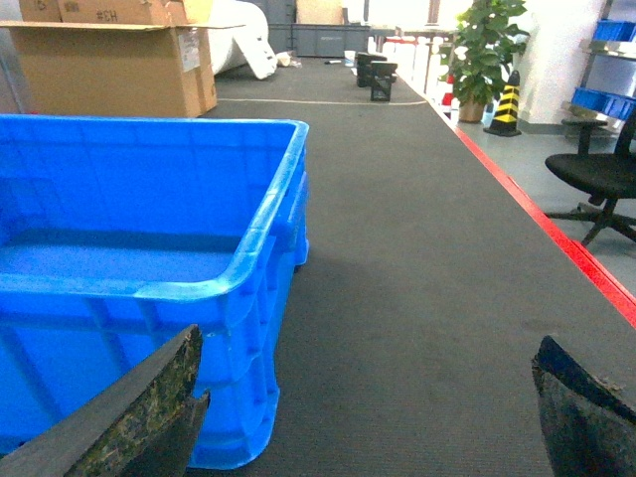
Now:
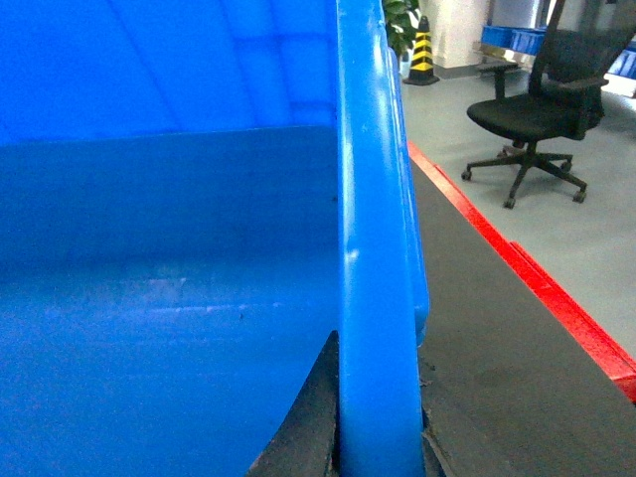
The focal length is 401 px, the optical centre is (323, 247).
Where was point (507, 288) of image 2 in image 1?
[555, 267]
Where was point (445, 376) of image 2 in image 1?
[484, 314]
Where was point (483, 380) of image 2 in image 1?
[519, 323]
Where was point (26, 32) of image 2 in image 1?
out of view
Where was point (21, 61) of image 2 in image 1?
out of view
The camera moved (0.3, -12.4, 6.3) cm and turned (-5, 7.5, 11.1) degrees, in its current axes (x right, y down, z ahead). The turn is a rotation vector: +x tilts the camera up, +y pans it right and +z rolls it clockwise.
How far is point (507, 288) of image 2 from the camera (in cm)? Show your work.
Match in image 1: (555, 267)
Lens distortion: small
Corrected for the turn = (555, 267) rotated by (5, -7.5, -11.1) degrees = (487, 194)
Parallax in y = 194 - 288 = -94 px
Pixels from centre = 194 - 247 = -53 px
Depth = (focal length * move down - pixels from centre * move ahead) / parallax = (401 * (-12.4) - (-53) * 6.3) / (-94) = (-4972.4 - (-333.9)) / (-94) = -4638.5 / (-94) = 49.3 cm
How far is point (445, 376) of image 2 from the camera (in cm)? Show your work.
Match in image 1: (484, 314)
Lens distortion: small
Corrected for the turn = (484, 314) rotated by (5, -7.5, -11.1) degrees = (431, 251)
Parallax in y = 251 - 376 = -125 px
Pixels from centre = 251 - 247 = 4 px
Depth = (focal length * move down - pixels from centre * move ahead) / parallax = (401 * (-12.4) - 4 * 6.3) / (-125) = (-4972.4 - 25.2) / (-125) = -4997.6 / (-125) = 40.0 cm
